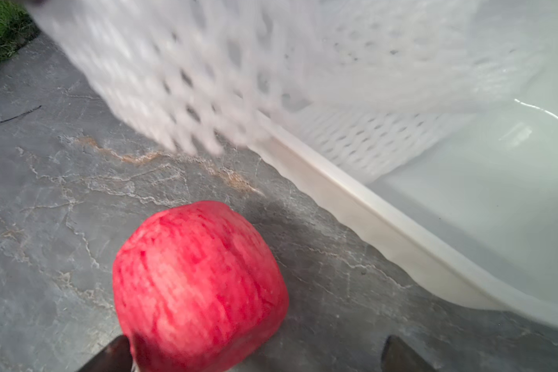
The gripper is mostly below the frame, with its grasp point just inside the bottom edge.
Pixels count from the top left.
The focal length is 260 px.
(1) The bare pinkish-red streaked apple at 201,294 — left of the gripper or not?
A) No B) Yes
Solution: B
